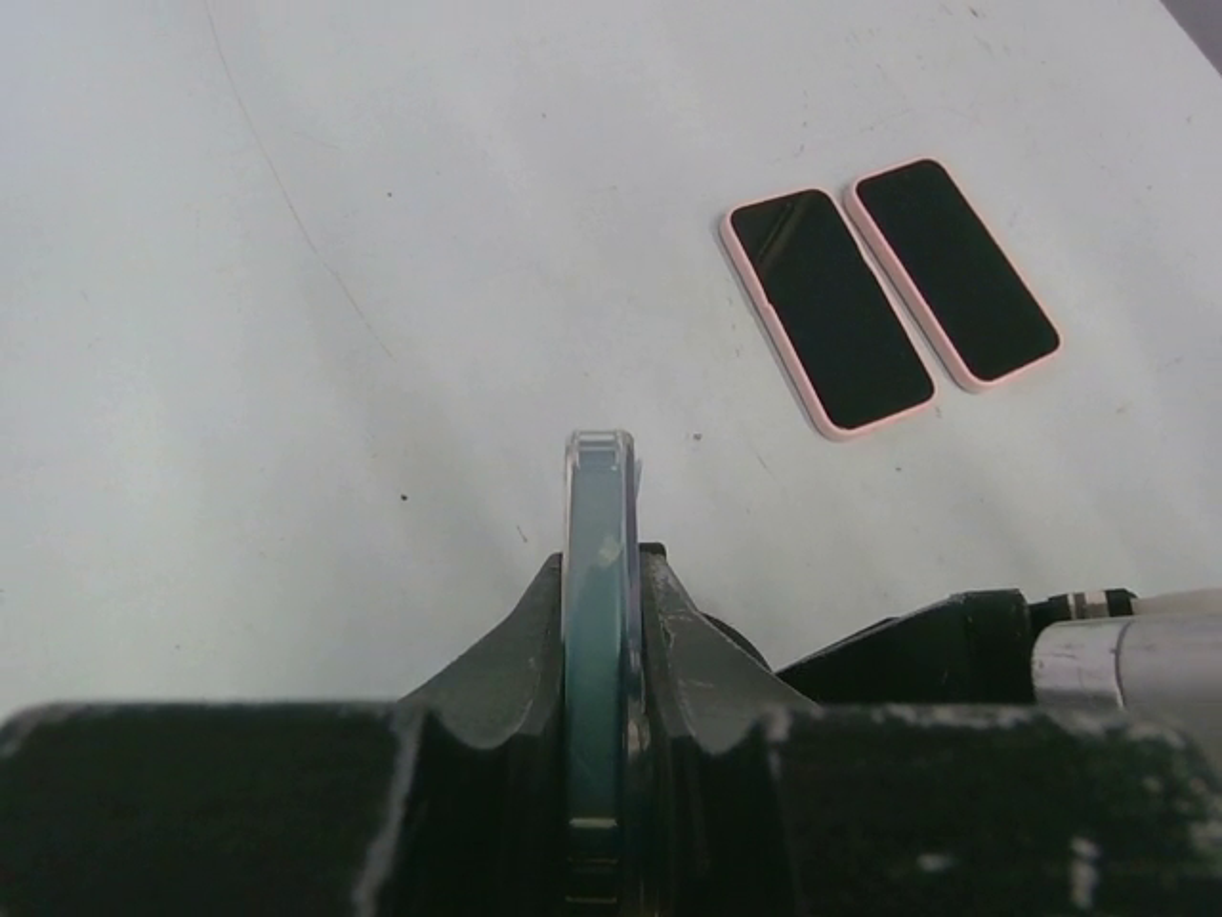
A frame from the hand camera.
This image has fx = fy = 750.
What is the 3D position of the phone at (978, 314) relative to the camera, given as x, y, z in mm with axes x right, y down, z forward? 211, -88, 434
